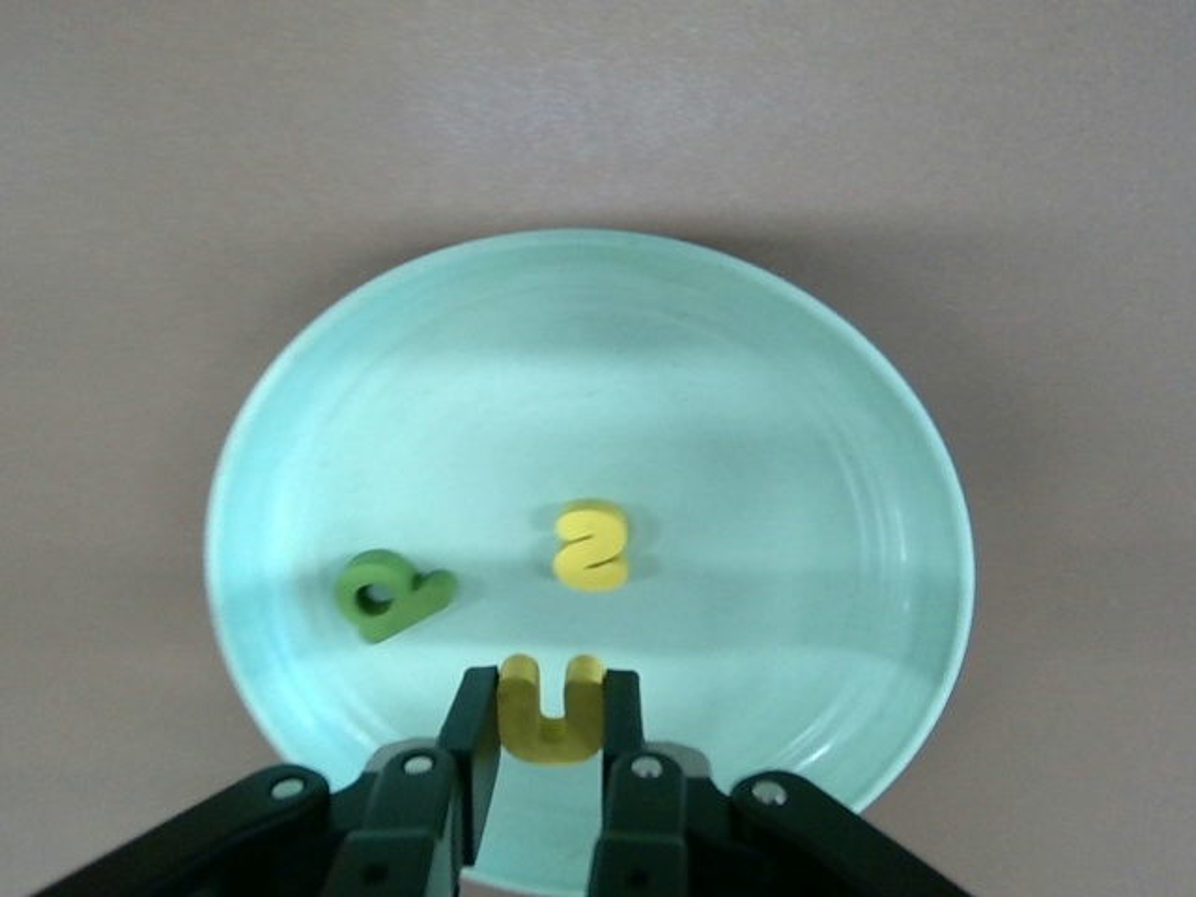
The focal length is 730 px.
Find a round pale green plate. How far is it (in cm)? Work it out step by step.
Position in the image: (509, 378)
Opposite edges: (211, 497), (969, 530)
Size in pixels = √((969 − 211)² + (530 − 497)²) = 759 px
True size ≈ 18.6 cm
Depth = focal length × true size ÷ size in pixels = 730 × 18.6 ÷ 759 = 17.9 cm
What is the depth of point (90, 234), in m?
0.19
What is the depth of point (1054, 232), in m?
0.17
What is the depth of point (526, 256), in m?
0.16
